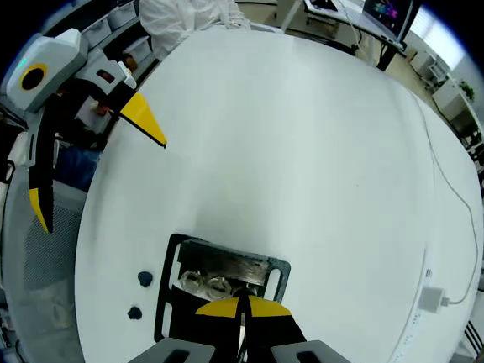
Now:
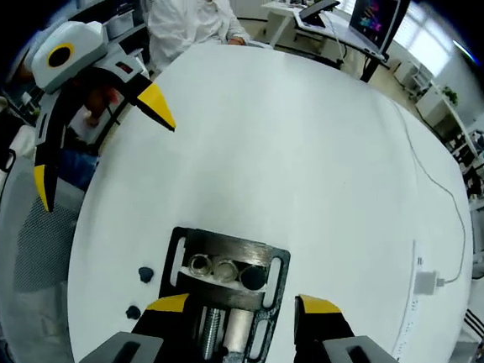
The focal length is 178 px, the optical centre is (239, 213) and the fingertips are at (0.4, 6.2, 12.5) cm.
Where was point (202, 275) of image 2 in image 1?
[195, 290]
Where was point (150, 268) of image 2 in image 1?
[149, 272]
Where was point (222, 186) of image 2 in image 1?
[221, 192]
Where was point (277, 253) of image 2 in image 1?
[277, 264]
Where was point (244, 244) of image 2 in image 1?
[238, 261]
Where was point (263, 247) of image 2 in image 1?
[258, 265]
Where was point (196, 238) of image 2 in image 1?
[190, 252]
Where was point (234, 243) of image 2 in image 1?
[229, 259]
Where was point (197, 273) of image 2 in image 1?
[189, 288]
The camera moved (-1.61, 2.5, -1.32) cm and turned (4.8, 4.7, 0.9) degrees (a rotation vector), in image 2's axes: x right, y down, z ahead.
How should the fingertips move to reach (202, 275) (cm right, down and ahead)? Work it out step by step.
Match in image 1: (195, 290)
Lens distortion: too large to triangulate
Estimated depth: about 14.1 cm
Right of the camera: about -3.1 cm
Down from the camera: about 5.2 cm
From the fingertips = (right, down, depth) - fingertips = (-3.1, 5.2, 14.1) - (0.4, 6.2, 12.5) = (-3.5, -1.0, 1.6) cm
Would closing now pinch that exact spot? no
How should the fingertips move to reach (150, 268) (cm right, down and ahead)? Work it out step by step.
Match in image 1: (149, 272)
Lens distortion: too large to triangulate
Estimated depth: about 18.7 cm
Right of the camera: about -10.7 cm
Down from the camera: about 6.5 cm
From the fingertips = (right, down, depth) - fingertips = (-10.7, 6.5, 18.7) - (0.4, 6.2, 12.5) = (-11.1, 0.3, 6.2) cm
Would closing now pinch that exact spot? no
